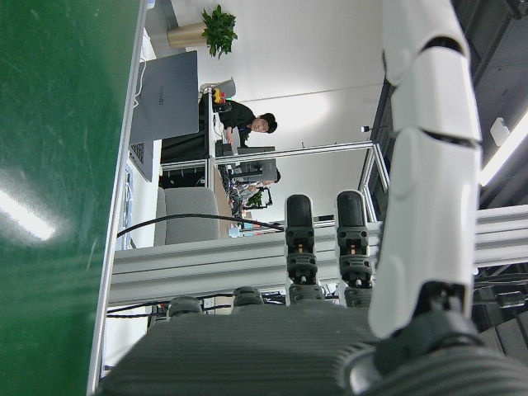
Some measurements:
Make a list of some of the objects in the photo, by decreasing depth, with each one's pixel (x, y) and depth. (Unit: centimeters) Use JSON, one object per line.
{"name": "gray laptop", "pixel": [167, 106], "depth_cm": 110.5}
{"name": "fluorescent ceiling light", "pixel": [30, 222], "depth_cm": 21.0}

